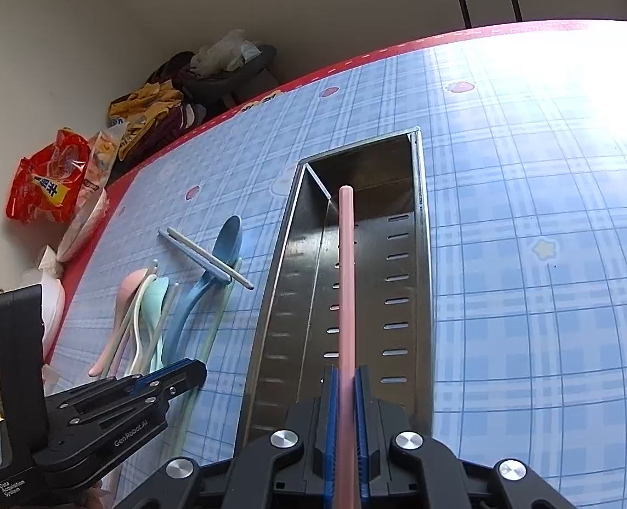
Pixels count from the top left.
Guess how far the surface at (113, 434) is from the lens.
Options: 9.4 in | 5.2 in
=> 5.2 in
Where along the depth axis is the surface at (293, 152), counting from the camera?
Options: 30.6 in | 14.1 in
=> 14.1 in
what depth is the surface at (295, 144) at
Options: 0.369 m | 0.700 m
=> 0.369 m
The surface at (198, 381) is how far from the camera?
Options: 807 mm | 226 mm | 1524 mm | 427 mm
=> 226 mm
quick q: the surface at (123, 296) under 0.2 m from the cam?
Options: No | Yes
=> No
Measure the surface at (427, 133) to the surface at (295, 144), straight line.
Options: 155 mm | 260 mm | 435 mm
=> 155 mm
